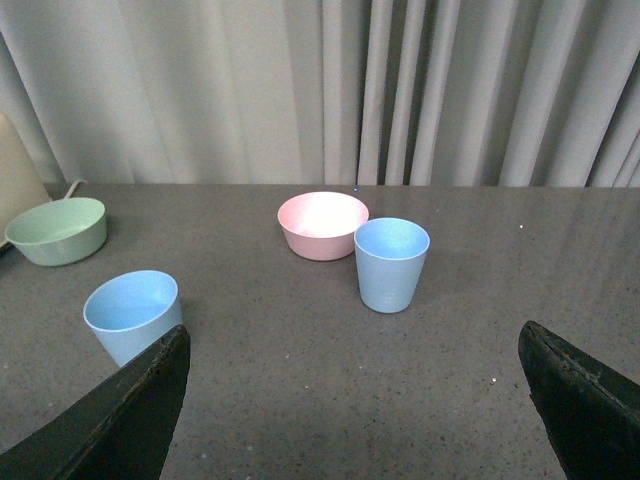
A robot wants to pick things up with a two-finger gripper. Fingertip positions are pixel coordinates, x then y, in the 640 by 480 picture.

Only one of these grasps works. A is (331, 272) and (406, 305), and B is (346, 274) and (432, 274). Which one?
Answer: B

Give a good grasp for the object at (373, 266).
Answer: [[345, 267], [426, 286]]

